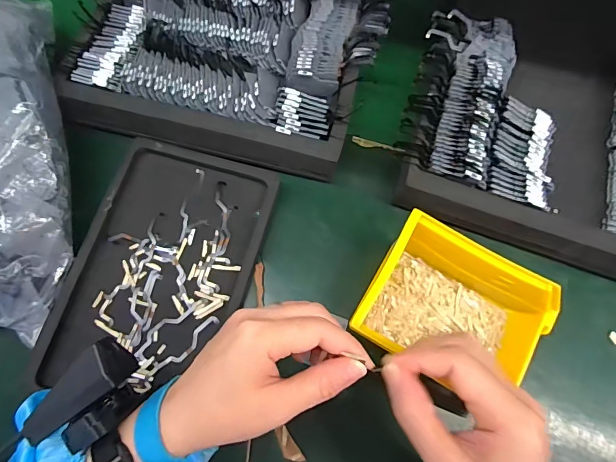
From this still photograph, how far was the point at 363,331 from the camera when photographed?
291 mm

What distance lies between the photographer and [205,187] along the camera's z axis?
1.241ft

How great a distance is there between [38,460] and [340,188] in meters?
0.33

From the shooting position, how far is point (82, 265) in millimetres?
350

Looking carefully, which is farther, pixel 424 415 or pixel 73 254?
pixel 73 254

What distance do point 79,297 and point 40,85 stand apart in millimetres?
199

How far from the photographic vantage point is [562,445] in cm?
34.9

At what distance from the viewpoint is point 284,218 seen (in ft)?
1.27

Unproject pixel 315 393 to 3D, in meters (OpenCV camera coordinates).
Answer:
(0.003, 0.089, 0.221)

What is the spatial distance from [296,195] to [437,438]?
243 mm

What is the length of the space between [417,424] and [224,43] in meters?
0.38

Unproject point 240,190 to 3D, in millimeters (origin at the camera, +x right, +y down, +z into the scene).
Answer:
(-67, -40, 378)

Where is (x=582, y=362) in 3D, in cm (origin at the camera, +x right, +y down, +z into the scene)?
(23.2, 11.2, 36.9)

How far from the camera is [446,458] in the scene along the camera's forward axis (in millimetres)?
211

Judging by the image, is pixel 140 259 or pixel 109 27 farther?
pixel 109 27

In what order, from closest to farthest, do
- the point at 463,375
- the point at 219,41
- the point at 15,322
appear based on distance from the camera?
the point at 463,375 < the point at 15,322 < the point at 219,41

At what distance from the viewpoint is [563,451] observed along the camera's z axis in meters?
0.35

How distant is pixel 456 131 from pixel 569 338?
206 millimetres

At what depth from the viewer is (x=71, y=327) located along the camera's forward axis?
33.6cm

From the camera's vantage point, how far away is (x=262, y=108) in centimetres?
37.7

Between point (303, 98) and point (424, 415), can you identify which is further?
point (303, 98)

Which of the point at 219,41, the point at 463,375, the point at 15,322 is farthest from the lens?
the point at 219,41

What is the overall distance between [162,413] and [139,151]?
25.8cm
